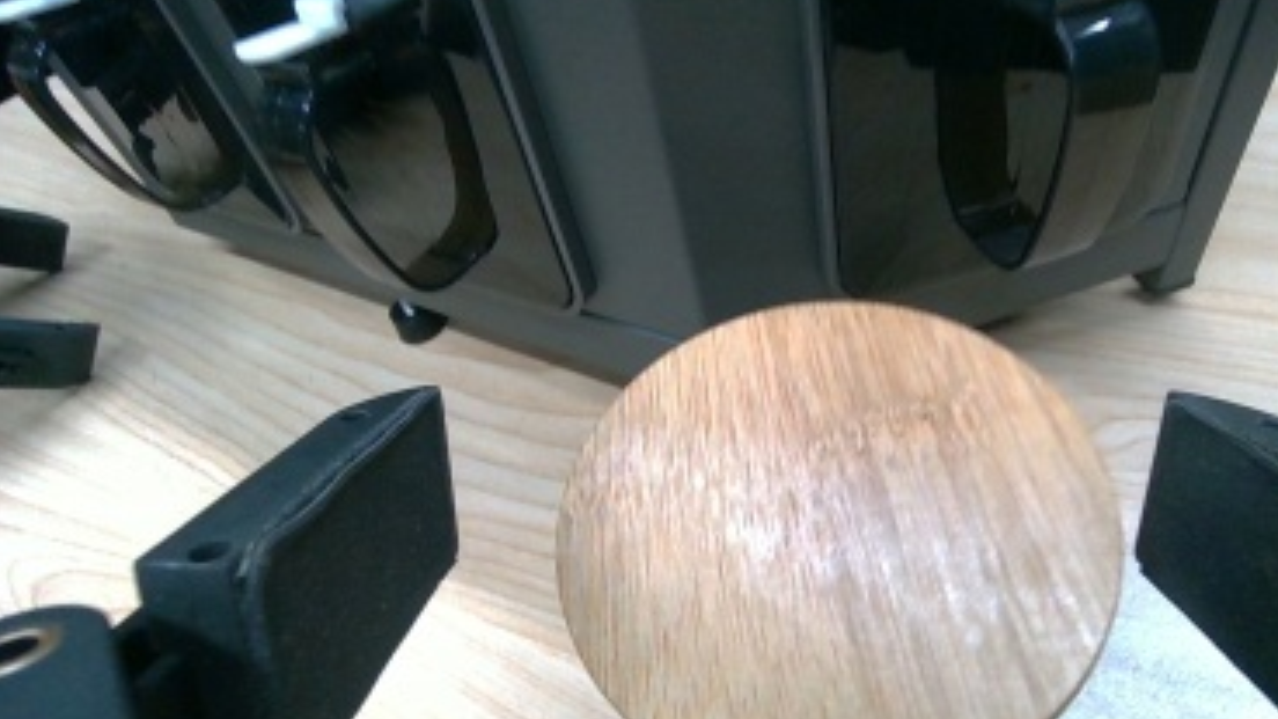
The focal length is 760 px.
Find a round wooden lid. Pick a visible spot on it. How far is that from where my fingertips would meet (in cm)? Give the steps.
Where the fingertips would meet: pixel (787, 408), depth: about 11.2 cm
Round wooden lid: pixel (838, 536), depth: about 8.8 cm
Forward = object depth - fingertip depth = 8.8 - 11.2 = -2.4 cm
Right of the fingertips: about 0.4 cm
Down from the fingertips: about 1.4 cm
Total distance = sqrt(forward^2 + right^2 + down^2) = sqrt((-2.4)^2 + 0.4^2 + 1.4^2) = 2.8 cm
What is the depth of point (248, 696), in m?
0.06
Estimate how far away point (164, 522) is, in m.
0.22
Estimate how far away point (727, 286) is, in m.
0.16
